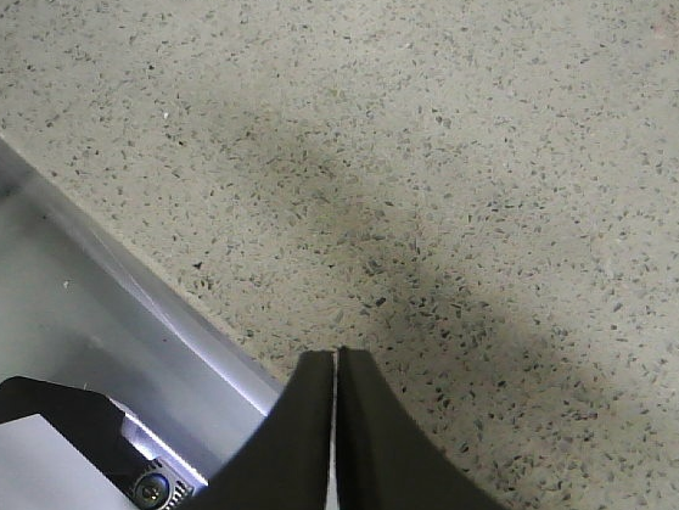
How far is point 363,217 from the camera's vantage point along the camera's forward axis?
0.22 meters

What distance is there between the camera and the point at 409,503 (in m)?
0.07

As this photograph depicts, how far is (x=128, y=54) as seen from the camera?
252 mm

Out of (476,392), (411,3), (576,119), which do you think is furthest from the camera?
(411,3)

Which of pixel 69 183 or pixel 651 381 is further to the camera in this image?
pixel 69 183

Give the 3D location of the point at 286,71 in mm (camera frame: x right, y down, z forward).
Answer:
(-22, -77, 251)

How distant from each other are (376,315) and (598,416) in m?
0.08

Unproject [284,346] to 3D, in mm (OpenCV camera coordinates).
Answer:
(-19, 31, 203)

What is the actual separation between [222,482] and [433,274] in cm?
15.4

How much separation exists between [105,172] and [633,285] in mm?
199

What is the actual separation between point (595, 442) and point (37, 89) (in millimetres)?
246

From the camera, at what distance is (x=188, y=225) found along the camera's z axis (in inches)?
8.68

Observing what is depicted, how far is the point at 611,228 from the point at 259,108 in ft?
0.47

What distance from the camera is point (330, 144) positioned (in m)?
0.24

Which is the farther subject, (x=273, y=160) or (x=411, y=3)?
(x=411, y=3)

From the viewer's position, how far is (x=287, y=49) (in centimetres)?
25.5

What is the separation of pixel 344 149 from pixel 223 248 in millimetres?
63

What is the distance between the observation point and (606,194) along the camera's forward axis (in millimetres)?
230

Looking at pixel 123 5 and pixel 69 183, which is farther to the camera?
pixel 123 5

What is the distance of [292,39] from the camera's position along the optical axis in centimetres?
25.7

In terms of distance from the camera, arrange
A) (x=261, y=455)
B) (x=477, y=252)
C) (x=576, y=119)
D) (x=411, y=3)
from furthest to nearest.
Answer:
(x=411, y=3) > (x=576, y=119) > (x=477, y=252) > (x=261, y=455)

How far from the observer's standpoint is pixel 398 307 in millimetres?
210

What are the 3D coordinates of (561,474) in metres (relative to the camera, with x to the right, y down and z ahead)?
(0.070, 0.069, 0.191)
